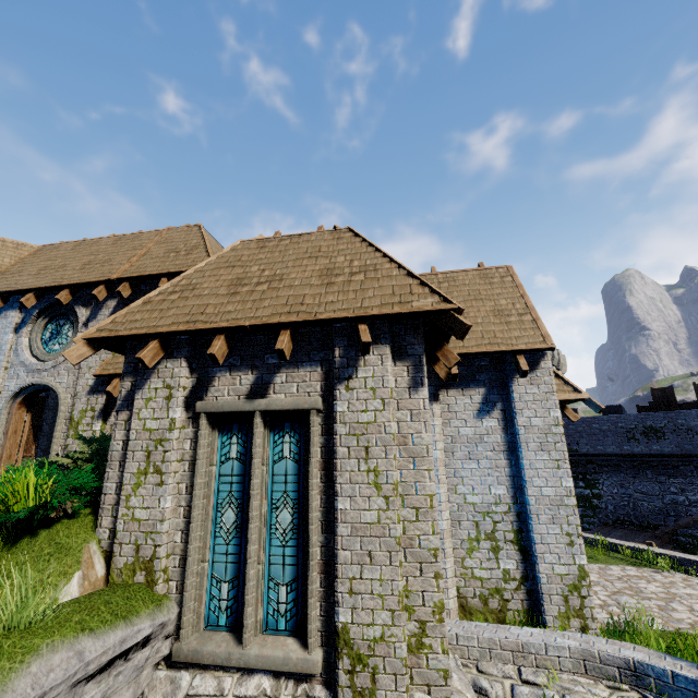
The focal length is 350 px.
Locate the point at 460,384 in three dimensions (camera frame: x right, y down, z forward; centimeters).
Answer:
(278, 88, 868)

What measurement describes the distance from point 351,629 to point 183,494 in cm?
346

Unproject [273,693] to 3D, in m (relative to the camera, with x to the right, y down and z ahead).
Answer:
(-1.08, 4.91, 4.98)

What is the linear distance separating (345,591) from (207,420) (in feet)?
11.8

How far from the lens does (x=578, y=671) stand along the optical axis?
5.57m

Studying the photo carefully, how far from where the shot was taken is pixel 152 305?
729cm

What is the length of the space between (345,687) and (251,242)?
8.93 metres

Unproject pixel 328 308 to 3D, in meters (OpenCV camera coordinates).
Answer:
(-0.36, -0.72, 6.16)

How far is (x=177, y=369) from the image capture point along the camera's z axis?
6.54 m

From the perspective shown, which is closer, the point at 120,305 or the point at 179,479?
the point at 179,479

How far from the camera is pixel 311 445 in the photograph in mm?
5828

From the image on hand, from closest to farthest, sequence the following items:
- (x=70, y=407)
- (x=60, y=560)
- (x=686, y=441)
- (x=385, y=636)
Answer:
(x=385, y=636)
(x=60, y=560)
(x=70, y=407)
(x=686, y=441)

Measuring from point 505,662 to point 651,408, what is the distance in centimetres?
2474

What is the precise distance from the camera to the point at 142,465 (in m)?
6.16

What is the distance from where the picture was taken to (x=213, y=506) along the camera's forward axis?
6.11m

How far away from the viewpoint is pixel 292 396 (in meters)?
6.23

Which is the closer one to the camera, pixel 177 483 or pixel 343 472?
pixel 343 472

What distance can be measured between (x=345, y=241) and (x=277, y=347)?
12.0ft

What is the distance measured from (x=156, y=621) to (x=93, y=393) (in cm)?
746

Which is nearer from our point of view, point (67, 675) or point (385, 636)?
point (67, 675)

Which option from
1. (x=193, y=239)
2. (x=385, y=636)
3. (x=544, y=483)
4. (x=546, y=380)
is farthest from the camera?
(x=193, y=239)

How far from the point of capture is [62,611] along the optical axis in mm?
4402

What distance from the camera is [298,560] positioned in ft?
18.5
